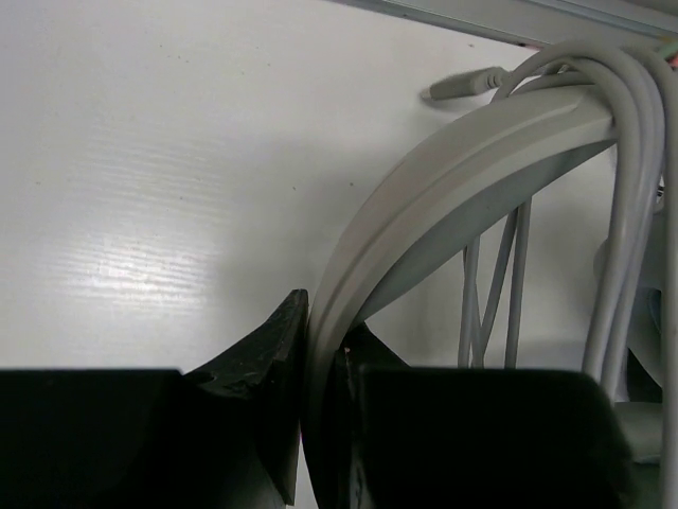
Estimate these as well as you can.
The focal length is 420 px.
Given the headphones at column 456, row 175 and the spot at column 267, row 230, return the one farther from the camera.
The spot at column 267, row 230.
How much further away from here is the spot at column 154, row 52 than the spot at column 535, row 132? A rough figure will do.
~115 millimeters.
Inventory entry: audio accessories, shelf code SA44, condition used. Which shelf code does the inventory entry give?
The shelf code given is SA44.
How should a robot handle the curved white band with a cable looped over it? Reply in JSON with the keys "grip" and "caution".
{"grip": "hold the curved band gently but firmly between the fingers", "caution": "avoid snagging or pulling the loose cable"}
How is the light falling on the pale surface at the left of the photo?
It makes a bright, glossy reflection on the surface.
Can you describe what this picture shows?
Dark gripper fingers are around a curved white headphone band with a pale cable looped over it, above a white, lightly speckled surface.
